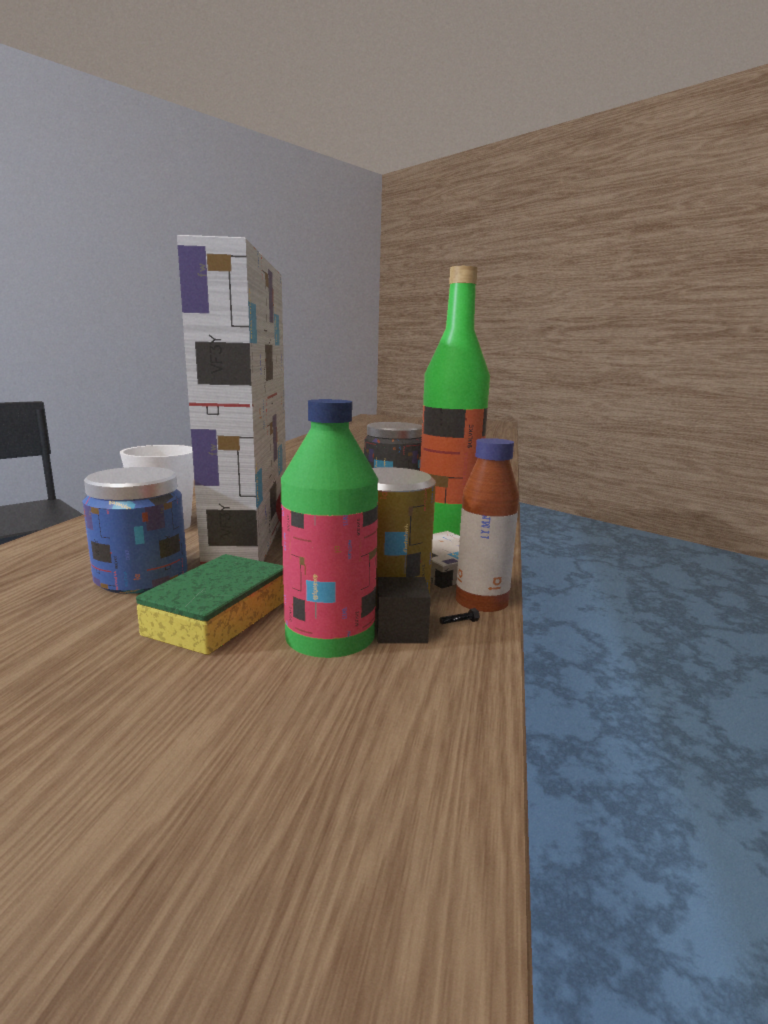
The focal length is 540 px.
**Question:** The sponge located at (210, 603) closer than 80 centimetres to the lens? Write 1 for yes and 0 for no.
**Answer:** 1

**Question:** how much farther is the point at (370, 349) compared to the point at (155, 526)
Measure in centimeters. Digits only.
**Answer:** 441.6

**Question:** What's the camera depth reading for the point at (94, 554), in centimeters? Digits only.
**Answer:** 46.7

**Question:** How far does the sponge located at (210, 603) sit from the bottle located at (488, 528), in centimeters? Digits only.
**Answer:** 22.1

